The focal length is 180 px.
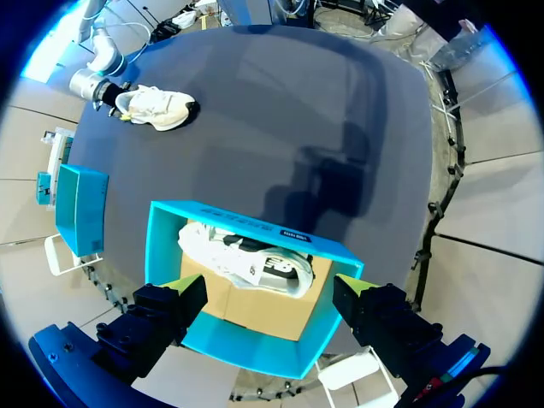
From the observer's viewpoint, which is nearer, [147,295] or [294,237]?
[147,295]

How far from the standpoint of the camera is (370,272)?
1.213 ft

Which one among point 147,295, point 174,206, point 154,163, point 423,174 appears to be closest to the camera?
point 147,295

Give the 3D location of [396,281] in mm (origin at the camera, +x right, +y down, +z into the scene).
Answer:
(330, 203, 362)

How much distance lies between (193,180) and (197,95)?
0.249m

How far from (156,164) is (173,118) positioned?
142 mm

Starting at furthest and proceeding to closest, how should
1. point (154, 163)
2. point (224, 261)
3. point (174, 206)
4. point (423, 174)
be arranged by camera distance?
1. point (154, 163)
2. point (423, 174)
3. point (224, 261)
4. point (174, 206)

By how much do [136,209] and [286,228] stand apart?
1.458 feet

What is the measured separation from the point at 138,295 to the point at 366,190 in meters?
0.425

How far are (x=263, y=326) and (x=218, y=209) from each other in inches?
12.60

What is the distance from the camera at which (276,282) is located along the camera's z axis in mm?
325

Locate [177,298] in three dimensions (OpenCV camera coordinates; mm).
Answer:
(-50, 50, 77)

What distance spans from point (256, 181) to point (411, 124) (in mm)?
459

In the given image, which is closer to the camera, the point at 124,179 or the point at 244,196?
the point at 244,196

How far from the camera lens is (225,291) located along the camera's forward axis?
0.400 metres

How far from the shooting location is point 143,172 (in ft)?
1.414

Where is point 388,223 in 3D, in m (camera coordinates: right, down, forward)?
(0.279, 0.045, 0.366)

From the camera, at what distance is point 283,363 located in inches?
11.34

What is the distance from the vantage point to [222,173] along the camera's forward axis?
1.326 ft

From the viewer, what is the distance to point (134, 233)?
1.433 feet

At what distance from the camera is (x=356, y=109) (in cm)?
37.1

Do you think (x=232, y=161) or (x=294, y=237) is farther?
(x=232, y=161)

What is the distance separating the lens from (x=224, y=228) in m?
0.259
